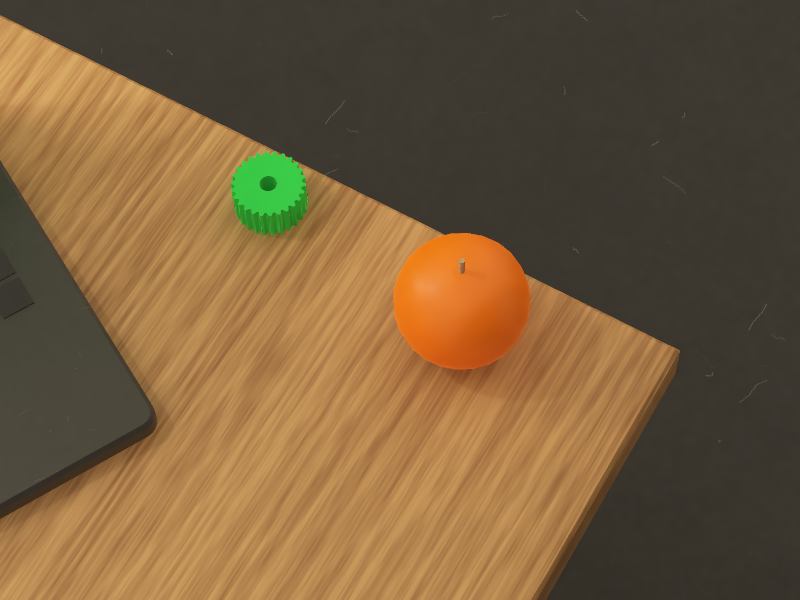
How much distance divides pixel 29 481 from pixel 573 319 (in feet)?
0.86

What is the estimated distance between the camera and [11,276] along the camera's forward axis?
3.299ft

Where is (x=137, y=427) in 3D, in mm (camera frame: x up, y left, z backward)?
(-58, 119, -969)

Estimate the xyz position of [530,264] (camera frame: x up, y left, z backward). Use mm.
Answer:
(29, -107, -1754)

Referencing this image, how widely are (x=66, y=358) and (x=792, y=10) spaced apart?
1.05 metres

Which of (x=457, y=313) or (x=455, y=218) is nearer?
(x=457, y=313)

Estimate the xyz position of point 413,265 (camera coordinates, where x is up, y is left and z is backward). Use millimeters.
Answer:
(16, -6, -961)

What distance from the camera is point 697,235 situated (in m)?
1.76

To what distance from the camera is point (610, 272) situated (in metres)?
1.75

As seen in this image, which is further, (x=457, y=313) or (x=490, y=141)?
(x=490, y=141)

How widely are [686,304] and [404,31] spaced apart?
35.5 cm

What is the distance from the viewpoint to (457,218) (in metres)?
1.78

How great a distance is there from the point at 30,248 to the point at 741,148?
921 millimetres

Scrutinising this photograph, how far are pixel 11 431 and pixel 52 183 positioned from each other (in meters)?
0.14

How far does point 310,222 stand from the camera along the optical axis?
1029mm

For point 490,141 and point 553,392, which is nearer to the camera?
point 553,392

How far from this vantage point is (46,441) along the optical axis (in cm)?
96.6

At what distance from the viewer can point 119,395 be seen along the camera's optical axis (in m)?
0.98

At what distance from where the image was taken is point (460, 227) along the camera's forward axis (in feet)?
5.81

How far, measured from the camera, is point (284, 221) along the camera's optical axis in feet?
3.35

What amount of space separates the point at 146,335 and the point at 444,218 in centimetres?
79.3
